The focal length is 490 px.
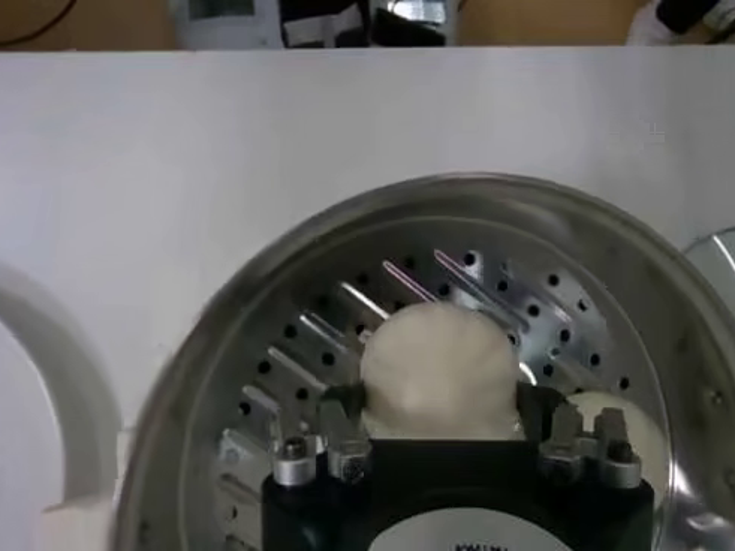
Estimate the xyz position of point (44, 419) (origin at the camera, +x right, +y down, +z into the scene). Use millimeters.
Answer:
(-224, 101, 364)

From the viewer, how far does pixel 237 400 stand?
258 millimetres

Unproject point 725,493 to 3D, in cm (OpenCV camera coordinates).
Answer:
(19.1, 11.6, 24.1)

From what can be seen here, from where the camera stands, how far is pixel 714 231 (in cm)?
46.3

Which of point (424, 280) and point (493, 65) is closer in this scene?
point (424, 280)

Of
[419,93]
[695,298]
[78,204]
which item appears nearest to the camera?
[695,298]

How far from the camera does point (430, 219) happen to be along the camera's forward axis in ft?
0.904

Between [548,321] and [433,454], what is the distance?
15.4cm

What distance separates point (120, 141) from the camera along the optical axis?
40.4cm

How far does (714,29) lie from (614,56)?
94.5cm

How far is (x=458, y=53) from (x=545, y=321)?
283 millimetres

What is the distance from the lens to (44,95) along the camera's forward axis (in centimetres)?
40.1

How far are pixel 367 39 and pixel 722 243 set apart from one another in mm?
715

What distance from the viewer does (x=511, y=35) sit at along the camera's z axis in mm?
1153

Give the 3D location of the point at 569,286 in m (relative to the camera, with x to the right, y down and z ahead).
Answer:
(0.122, 0.007, 0.284)

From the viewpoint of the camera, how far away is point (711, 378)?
24.5 cm

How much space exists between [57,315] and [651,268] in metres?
0.408

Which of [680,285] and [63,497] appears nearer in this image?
[680,285]

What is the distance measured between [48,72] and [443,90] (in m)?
0.316

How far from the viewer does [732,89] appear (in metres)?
0.478

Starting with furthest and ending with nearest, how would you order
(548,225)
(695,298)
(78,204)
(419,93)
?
(419,93) > (78,204) > (548,225) > (695,298)

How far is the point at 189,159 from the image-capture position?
1.344 ft
